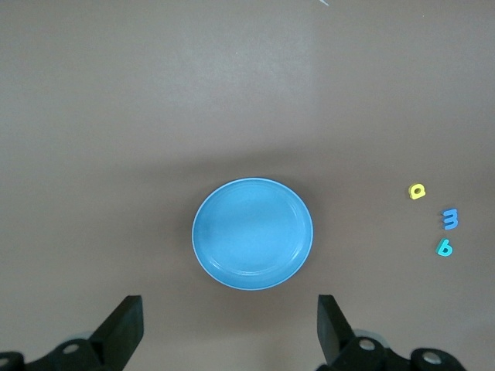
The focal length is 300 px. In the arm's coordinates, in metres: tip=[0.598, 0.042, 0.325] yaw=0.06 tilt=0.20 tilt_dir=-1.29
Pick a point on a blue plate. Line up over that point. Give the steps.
Blue plate: pixel (253, 224)
Spot straight below the gripper: (233, 169)
Gap right in the picture ≈ 0.030 m
Gap up in the picture ≈ -0.095 m
Picture right, in the arm's axes = (cos(yaw), sin(yaw)) = (cos(0.06), sin(0.06)) = (0.998, 0.060)
Picture up, in the arm's axes = (-sin(yaw), cos(yaw)) = (-0.060, 0.998)
Move = gap right × picture right + gap up × picture up = 0.030 × (0.998, 0.060) + (-0.095) × (-0.060, 0.998) = (0.036, -0.093) m
Goal = tip + move = (0.598, 0.042) + (0.036, -0.093) = (0.634, -0.051) m
Length of the move = √(0.036² + (-0.093)²) = 0.100 m
Lined up already (within 0.02 m)? 0.100 ≥ 0.02, so no
